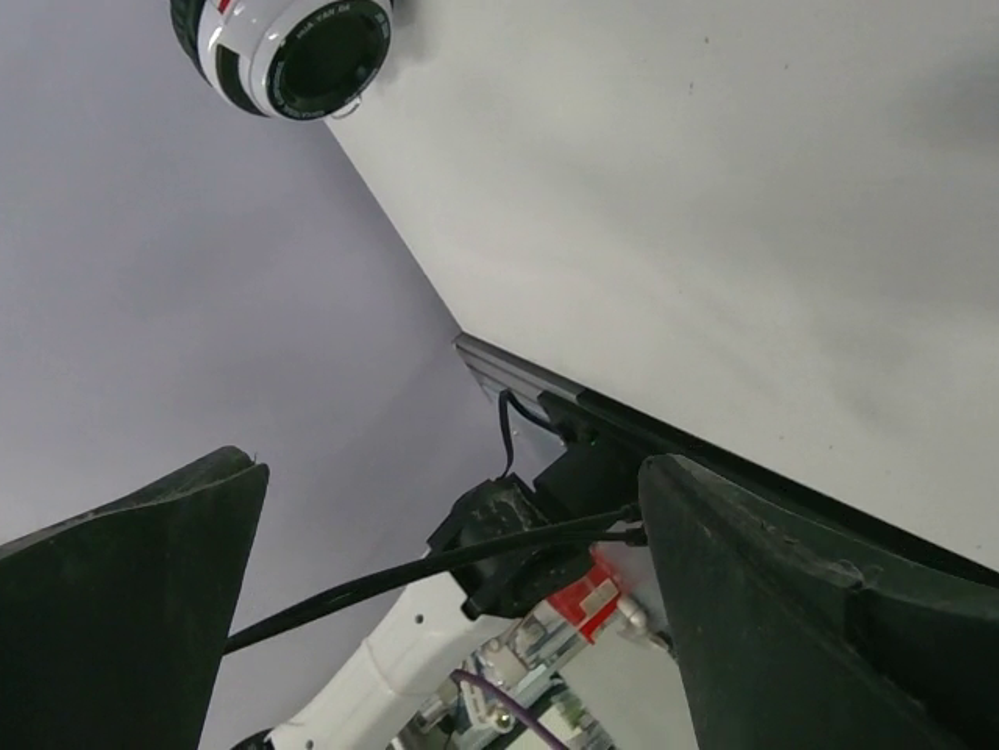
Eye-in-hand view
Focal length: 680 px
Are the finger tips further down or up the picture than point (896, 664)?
The finger tips are further up in the picture.
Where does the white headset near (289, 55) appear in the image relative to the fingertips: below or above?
The white headset near (289, 55) appears above the fingertips in the image.
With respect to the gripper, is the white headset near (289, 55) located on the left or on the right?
Should be left.
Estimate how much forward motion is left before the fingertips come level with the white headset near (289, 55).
204 mm.
